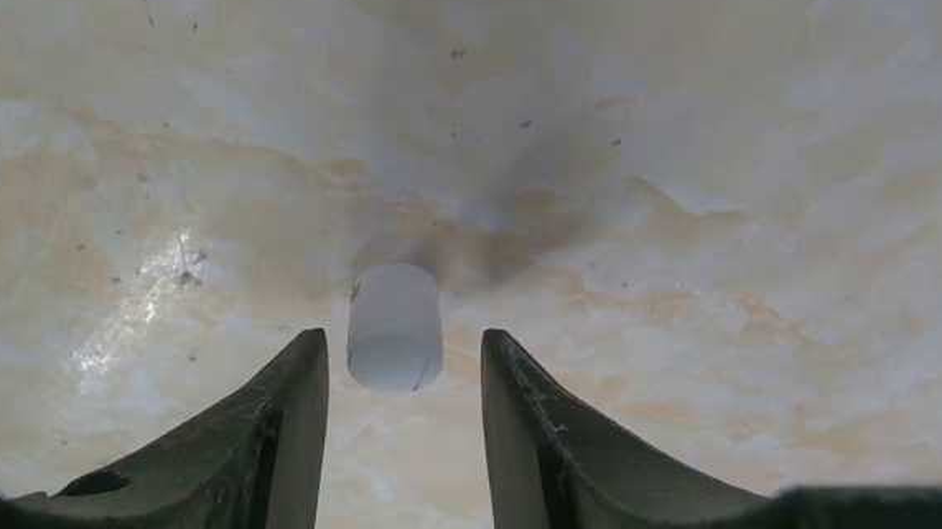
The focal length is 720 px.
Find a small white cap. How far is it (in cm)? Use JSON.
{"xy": [396, 327], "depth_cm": 13.6}
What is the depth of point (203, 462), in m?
0.080
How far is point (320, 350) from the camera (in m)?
0.131
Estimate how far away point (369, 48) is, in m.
0.123
